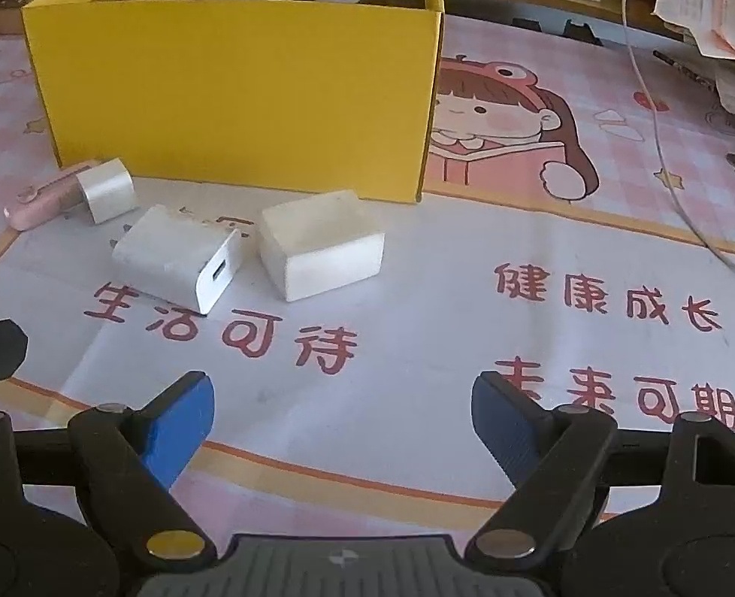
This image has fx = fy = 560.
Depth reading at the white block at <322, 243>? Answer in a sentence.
The white block at <322, 243> has a depth from the camera of 10.1 inches.

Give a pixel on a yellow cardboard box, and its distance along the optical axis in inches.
<238, 86>, 10.8 inches

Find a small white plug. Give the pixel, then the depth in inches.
<104, 190>, 11.2 inches

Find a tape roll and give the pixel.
No tape roll in view, so I can't say.

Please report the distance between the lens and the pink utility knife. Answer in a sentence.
The image puts the pink utility knife at a depth of 11.4 inches.

